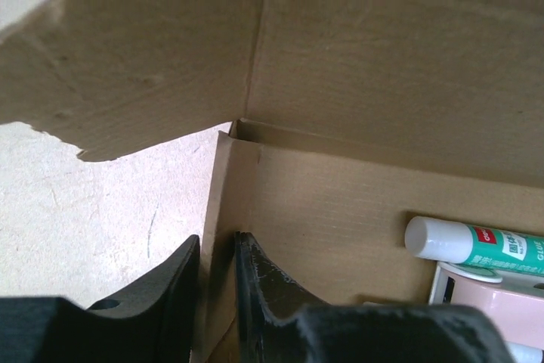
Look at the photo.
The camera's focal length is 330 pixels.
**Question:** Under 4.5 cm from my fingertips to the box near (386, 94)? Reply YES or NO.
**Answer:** NO.

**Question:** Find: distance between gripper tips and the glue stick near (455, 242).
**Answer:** 106 mm.

